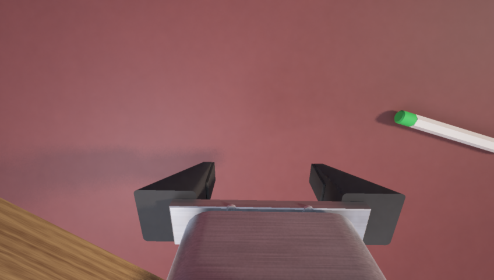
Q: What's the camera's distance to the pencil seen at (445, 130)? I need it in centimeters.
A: approximately 17.3 cm
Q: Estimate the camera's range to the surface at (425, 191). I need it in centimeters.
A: approximately 20.6 cm
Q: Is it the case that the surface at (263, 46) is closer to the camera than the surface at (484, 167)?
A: yep
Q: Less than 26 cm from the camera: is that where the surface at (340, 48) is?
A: yep
